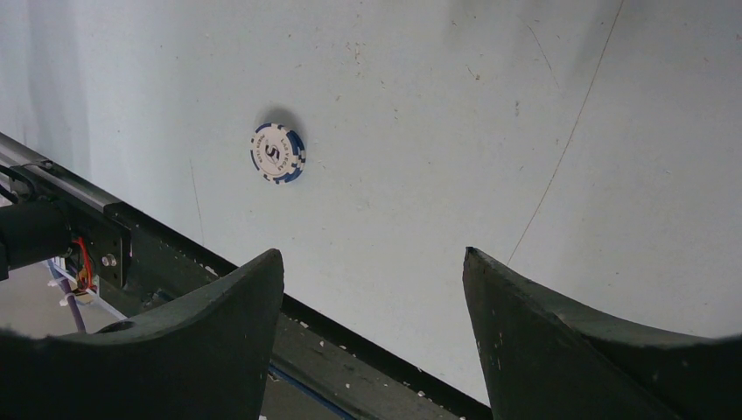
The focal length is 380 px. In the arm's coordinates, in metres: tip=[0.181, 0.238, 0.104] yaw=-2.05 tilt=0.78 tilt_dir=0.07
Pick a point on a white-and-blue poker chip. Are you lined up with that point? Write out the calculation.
White-and-blue poker chip: pixel (276, 146)
Going straight down, the gripper lands at: (442, 208)
Error right in the image ≈ -0.115 m
Error up in the image ≈ 0.034 m
Image right, in the arm's axes = (cos(yaw), sin(yaw)) = (cos(-2.05), sin(-2.05)) = (-0.461, -0.887)
Image up, in the arm's axes = (-sin(yaw), cos(yaw)) = (0.887, -0.461)
Move = error right × image right + error up × image up = -0.115 × (-0.461, -0.887) + 0.034 × (0.887, -0.461) = (0.083, 0.086) m
Goal = tip + move = (0.181, 0.238) + (0.083, 0.086) = (0.264, 0.324) m
Length of the move = √(0.083² + 0.086²) = 0.120 m
Lined up (within 0.02 m)? 0.120 ≥ 0.02, so no
